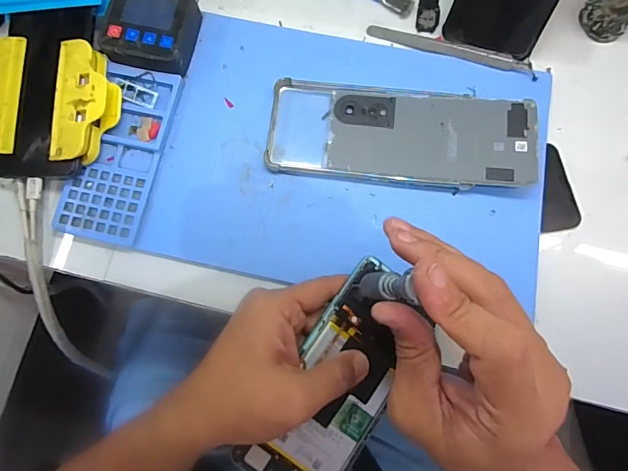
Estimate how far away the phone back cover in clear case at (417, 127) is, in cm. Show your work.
Edge pixels: (268, 125), (538, 150)
Actual span ≈ 22.2 cm
Span in pixels = √((538 − 268)² + (150 − 125)²) = 271 px
Focal length ≈ 420 px
Distance = focal length × actual span / span in pixels = 420 × 22.2 / 271 = 34.4 cm
